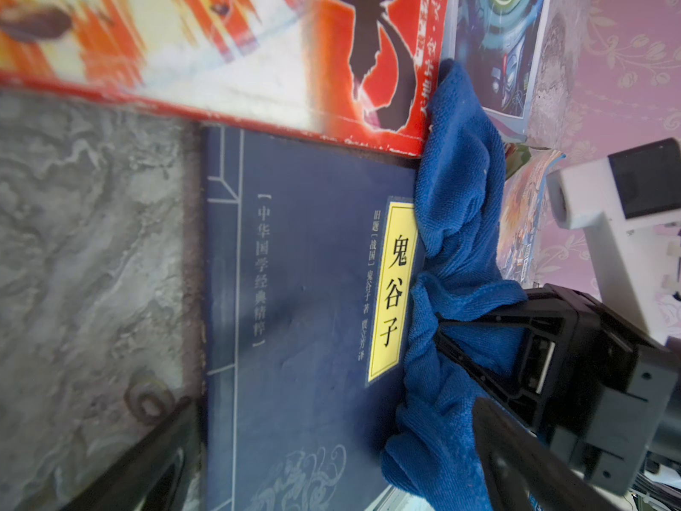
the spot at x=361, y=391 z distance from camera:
158 mm
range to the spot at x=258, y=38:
73 mm
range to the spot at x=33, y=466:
70 mm
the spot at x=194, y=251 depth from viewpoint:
87 mm
